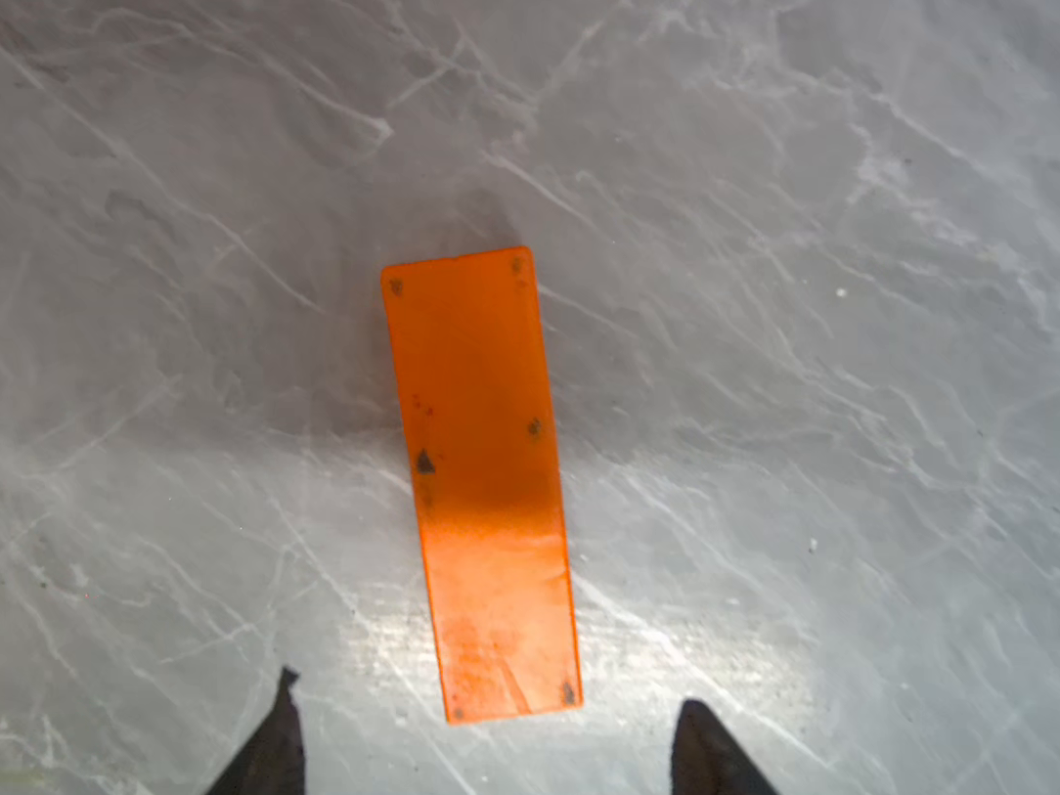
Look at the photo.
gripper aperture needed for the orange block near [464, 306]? about 1.1 inches
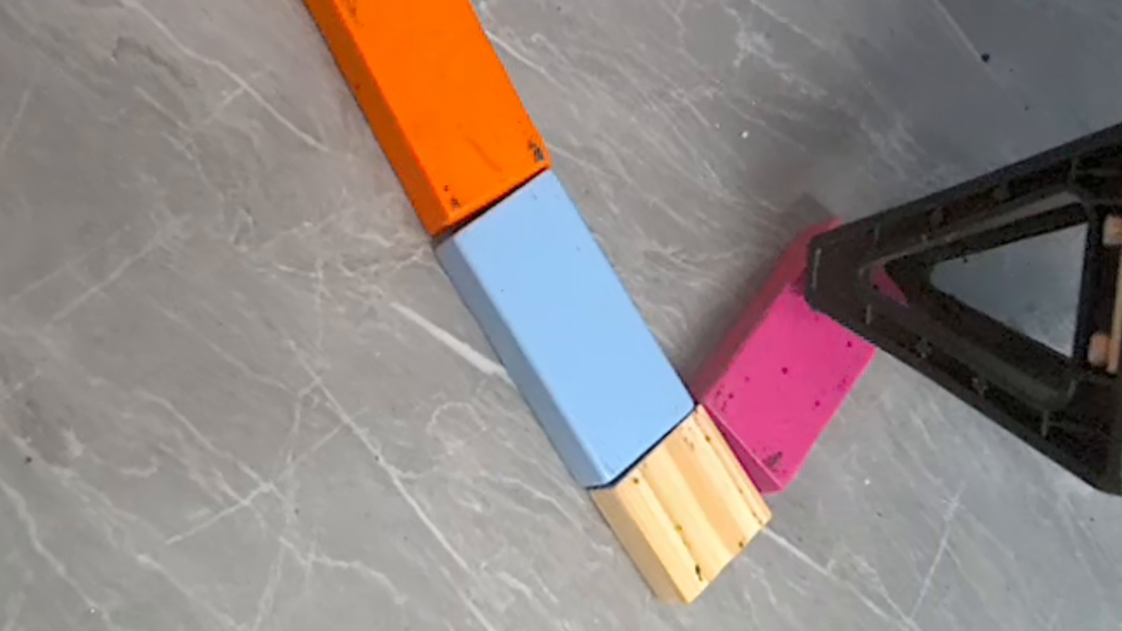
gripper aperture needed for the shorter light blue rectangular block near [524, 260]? about 1.2 inches
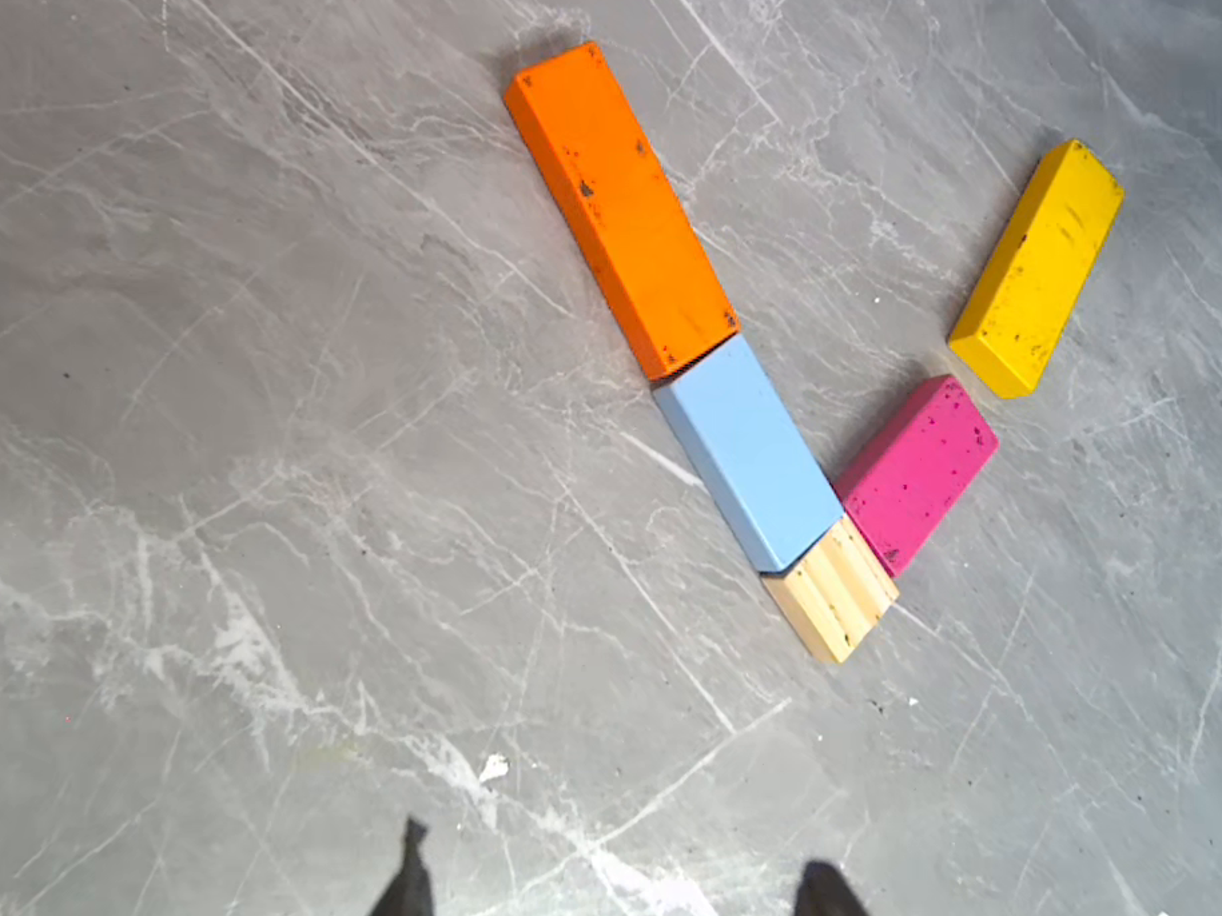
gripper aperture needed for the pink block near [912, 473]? about 1.3 inches
